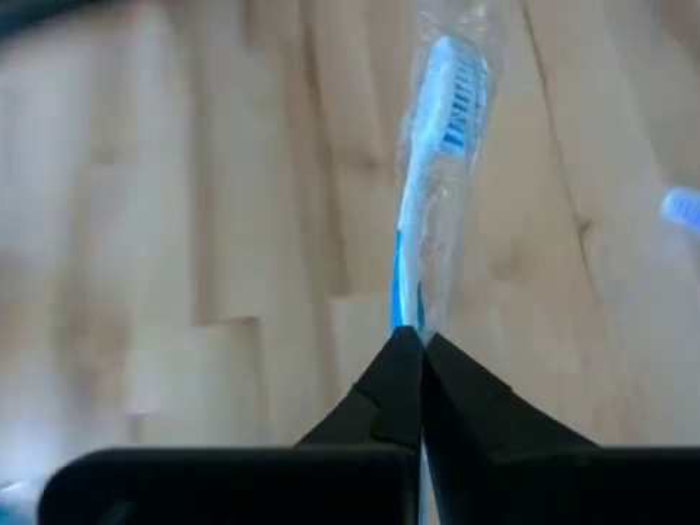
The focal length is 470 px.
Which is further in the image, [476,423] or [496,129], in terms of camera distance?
[496,129]

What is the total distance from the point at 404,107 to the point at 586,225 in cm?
12.0

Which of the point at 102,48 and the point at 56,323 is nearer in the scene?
the point at 56,323

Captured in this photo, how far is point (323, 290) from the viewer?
0.849ft

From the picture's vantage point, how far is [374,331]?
24.4cm

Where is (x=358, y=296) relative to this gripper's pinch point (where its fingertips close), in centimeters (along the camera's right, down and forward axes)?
(-1.1, -0.2, 14.3)

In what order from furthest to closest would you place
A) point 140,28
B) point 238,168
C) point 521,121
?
point 140,28
point 238,168
point 521,121

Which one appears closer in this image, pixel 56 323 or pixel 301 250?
pixel 301 250

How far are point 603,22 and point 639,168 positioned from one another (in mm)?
87

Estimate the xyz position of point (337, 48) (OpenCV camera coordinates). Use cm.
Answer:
(-0.7, -13.4, 29.8)

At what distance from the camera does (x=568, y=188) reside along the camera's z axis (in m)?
0.23

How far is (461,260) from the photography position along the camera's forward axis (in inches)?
9.36

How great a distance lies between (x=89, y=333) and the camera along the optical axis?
30.3 centimetres

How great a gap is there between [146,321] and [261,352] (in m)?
0.08

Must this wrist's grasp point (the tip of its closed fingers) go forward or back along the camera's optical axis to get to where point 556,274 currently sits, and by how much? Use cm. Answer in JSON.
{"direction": "forward", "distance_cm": 11.2}

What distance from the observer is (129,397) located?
28.1 cm

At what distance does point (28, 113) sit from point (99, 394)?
0.772 feet

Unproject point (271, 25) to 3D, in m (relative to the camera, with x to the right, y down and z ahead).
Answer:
(-0.052, -0.159, 0.320)

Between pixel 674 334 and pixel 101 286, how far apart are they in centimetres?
32.2

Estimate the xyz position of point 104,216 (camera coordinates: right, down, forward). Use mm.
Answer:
(-164, -31, 324)

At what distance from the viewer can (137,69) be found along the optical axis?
350 millimetres

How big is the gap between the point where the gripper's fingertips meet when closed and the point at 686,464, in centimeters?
7.6

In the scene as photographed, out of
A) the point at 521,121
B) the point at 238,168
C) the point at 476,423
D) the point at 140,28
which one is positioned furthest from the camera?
the point at 140,28

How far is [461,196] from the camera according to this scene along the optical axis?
0.808 feet

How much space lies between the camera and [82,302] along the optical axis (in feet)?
1.02

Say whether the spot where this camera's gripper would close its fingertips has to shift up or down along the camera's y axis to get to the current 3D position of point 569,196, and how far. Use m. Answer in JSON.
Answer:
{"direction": "up", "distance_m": 0.053}

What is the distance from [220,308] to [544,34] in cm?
23.8
